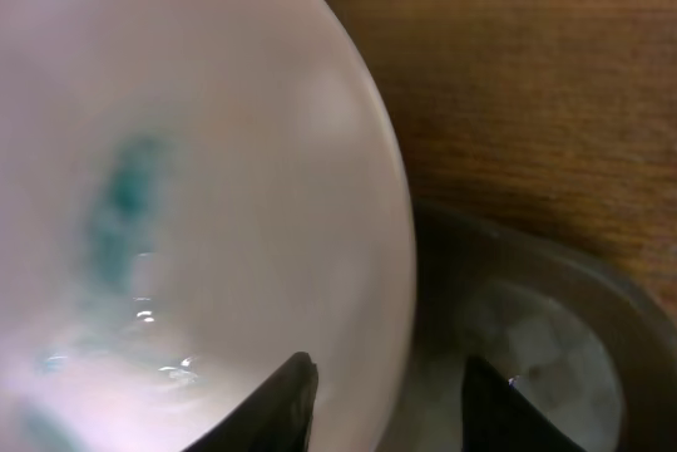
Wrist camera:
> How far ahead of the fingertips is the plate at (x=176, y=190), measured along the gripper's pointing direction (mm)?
around 70mm
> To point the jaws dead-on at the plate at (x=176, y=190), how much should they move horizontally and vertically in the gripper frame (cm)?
7.8cm left, 2.0cm up
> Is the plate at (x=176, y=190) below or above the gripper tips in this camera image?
above
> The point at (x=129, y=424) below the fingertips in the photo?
yes
